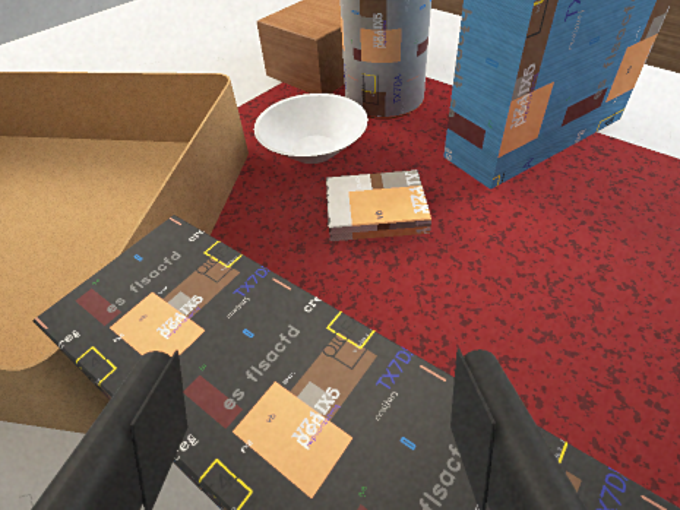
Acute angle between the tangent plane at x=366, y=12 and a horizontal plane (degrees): 90
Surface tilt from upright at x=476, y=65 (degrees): 0
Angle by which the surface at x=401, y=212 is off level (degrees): 1
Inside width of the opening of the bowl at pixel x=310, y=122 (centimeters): 8.5
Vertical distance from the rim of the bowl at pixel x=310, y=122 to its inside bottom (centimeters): 2.5
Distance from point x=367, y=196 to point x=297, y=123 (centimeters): 11.6
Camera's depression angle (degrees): 49
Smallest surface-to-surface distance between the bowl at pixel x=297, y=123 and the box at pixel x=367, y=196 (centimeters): 1.7
